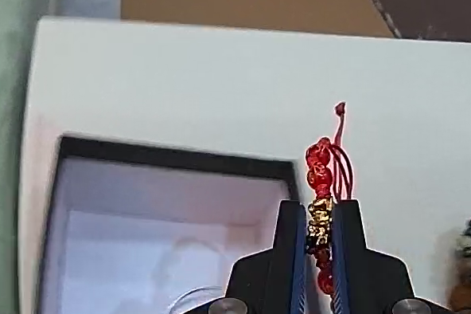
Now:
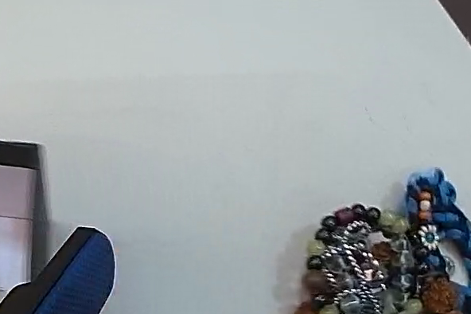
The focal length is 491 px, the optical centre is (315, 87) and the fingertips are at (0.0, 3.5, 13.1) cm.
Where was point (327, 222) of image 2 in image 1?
out of view
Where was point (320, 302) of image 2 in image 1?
out of view
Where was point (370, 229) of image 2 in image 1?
out of view
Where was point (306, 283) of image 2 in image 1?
[456, 271]
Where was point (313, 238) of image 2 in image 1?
[462, 236]
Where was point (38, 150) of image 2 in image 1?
[292, 165]
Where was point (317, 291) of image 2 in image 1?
out of view
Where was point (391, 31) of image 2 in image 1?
out of view
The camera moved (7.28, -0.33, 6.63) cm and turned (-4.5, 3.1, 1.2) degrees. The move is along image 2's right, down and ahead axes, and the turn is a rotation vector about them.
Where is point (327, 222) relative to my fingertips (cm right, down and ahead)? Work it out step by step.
Match in image 1: out of view, so can't triangulate
Estimated depth ≈ 21.2 cm
Right of the camera ≈ 0.5 cm
Down from the camera ≈ 6.0 cm
From the fingertips = (right, down, depth) - fingertips = (0.5, 6.0, 21.2) - (0.0, 3.5, 13.1) = (0.5, 2.5, 8.1) cm
Would the fingertips close on that exact spot? no
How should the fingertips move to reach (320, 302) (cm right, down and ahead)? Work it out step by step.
Match in image 1: out of view, so can't triangulate
Estimated depth ≈ 19.3 cm
Right of the camera ≈ 0.2 cm
Down from the camera ≈ 9.1 cm
From the fingertips = (right, down, depth) - fingertips = (0.2, 9.1, 19.3) - (0.0, 3.5, 13.1) = (0.2, 5.6, 6.2) cm
Would the fingertips close on that exact spot? no
